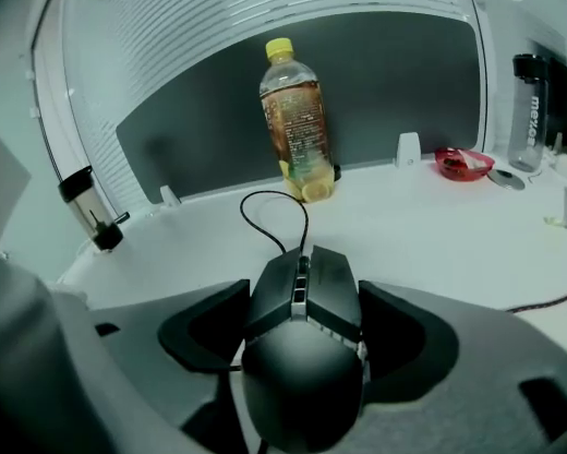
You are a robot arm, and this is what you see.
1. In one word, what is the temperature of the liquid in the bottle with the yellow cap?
Unknown
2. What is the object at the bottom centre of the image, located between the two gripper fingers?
A black computer mouse
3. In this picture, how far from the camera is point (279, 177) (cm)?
29.7
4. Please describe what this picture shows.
A wide-angle view from a gripper shows a black wired mouse between its fingers above a white table, on which stand a yellow-capped drink bottle, a red dish and other containers, with a dark panel behind them.
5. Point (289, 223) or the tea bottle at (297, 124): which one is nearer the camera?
tea bottle at (297, 124)
